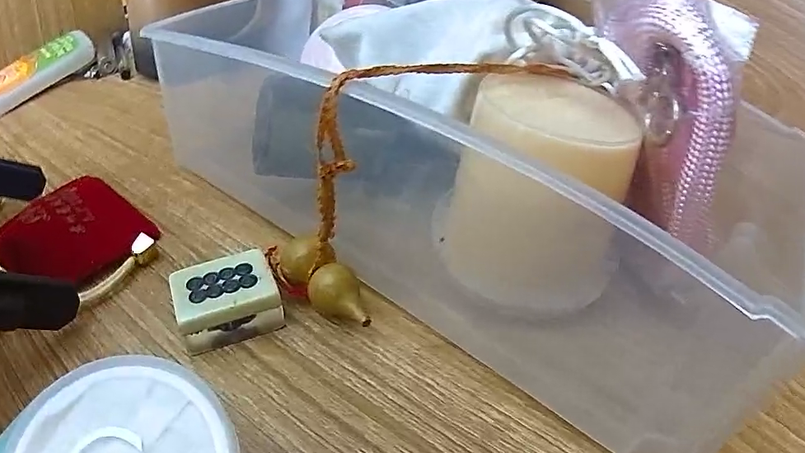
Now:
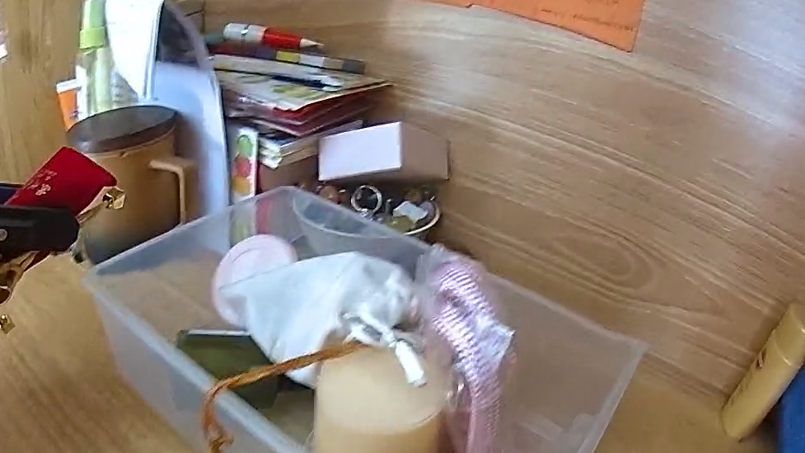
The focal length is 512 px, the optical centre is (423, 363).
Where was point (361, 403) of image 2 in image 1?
[539, 111]
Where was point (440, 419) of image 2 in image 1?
[640, 150]
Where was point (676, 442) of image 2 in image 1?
out of view
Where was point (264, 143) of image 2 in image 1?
out of view
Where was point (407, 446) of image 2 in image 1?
[605, 175]
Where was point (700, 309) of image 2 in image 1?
out of view
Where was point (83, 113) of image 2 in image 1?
out of view
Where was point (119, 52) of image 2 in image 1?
out of view
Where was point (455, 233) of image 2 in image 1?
hidden
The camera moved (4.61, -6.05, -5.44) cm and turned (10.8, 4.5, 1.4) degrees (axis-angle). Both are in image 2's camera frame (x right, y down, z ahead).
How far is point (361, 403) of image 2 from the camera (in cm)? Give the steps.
Same point in image 1: (539, 111)
Lens distortion: too large to triangulate
Depth ~ 19.8 cm
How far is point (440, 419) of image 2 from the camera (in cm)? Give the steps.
Same point in image 1: (640, 150)
Lens distortion: too large to triangulate
Depth ~ 20.3 cm
